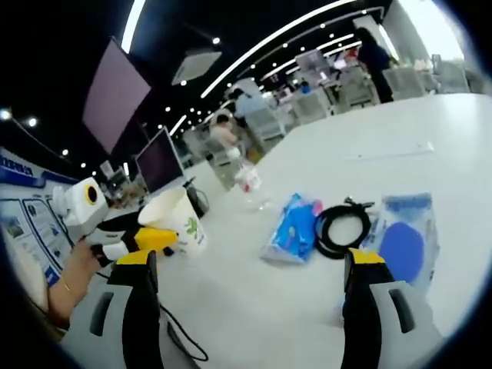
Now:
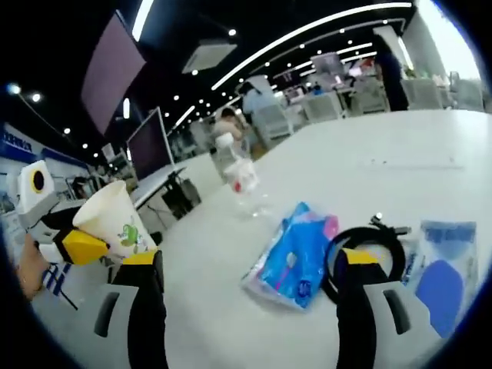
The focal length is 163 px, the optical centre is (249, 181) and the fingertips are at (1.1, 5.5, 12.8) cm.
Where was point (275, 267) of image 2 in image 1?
[282, 236]
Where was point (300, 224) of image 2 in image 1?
[296, 208]
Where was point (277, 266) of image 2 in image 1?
[283, 236]
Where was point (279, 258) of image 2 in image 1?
[284, 231]
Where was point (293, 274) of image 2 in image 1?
[295, 240]
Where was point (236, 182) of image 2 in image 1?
[245, 184]
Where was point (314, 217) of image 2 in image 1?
[305, 202]
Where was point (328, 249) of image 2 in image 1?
[315, 222]
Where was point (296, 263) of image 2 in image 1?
[295, 233]
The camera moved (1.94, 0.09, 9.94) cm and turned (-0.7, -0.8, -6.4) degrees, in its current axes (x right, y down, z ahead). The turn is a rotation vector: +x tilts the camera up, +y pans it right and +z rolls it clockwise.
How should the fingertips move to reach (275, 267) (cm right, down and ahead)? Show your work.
In image 1: (282, 236)
Lens distortion: too large to triangulate
Estimated depth ≈ 15.5 cm
Right of the camera ≈ 2.8 cm
Down from the camera ≈ 9.2 cm
Offset = (right, down, depth) - fingertips = (2.8, 9.2, 15.5) - (1.1, 5.5, 12.8) = (1.7, 3.7, 2.7) cm
Is that point where the fingertips would close? no
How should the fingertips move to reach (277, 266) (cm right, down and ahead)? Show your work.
In image 1: (283, 236)
Lens distortion: too large to triangulate
Estimated depth ≈ 15.7 cm
Right of the camera ≈ 3.0 cm
Down from the camera ≈ 9.2 cm
Offset = (right, down, depth) - fingertips = (3.0, 9.2, 15.7) - (1.1, 5.5, 12.8) = (1.9, 3.7, 2.9) cm
Is that point where the fingertips would close? no
